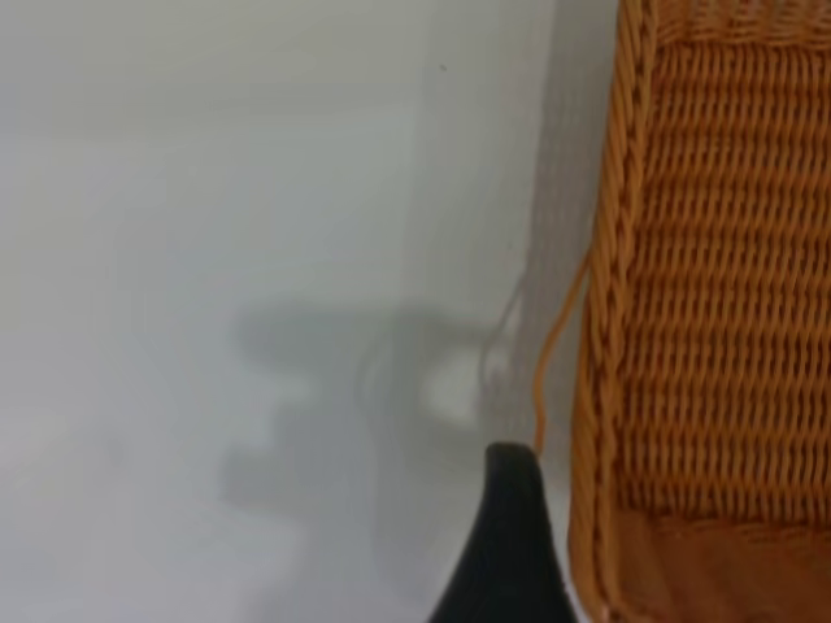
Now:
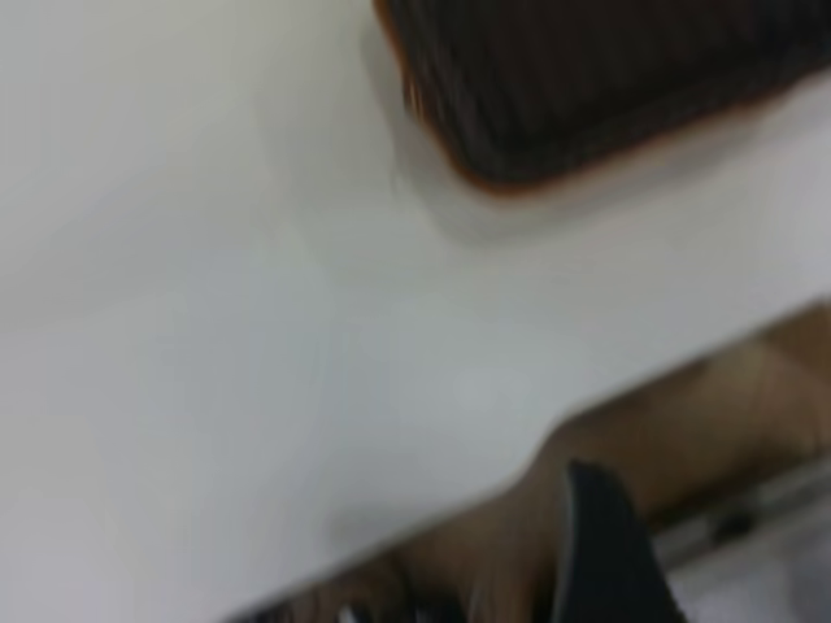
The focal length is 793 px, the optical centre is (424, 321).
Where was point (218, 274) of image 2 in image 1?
[344, 549]
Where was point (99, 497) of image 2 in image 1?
out of view
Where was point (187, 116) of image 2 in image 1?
[369, 297]
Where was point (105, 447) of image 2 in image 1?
out of view
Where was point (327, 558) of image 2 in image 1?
out of view
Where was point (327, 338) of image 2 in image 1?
out of view
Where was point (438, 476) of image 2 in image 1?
out of view
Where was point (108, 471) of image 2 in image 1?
out of view
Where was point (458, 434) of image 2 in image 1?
out of view
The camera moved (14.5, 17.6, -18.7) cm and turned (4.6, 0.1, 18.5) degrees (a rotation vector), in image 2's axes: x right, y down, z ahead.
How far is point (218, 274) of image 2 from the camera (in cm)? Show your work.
Match in image 1: (344, 549)
Lens distortion: small
Corrected for the turn = (344, 549) rotated by (-4.6, -0.1, -18.5) degrees = (429, 633)
Parallax in y = 633 - 274 = 359 px
Pixels from centre = 633 - 321 = 312 px
Depth = (focal length * move down - pixels from centre * move ahead) / parallax = (793 * 17.6 - 312 * (-18.7)) / 359 = (13956.8 - (-5834.4)) / 359 = 19791.2 / 359 = 55.1 cm
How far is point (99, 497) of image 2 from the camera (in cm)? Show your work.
Match in image 1: out of view, so can't triangulate
Estimated depth: about 52.5 cm
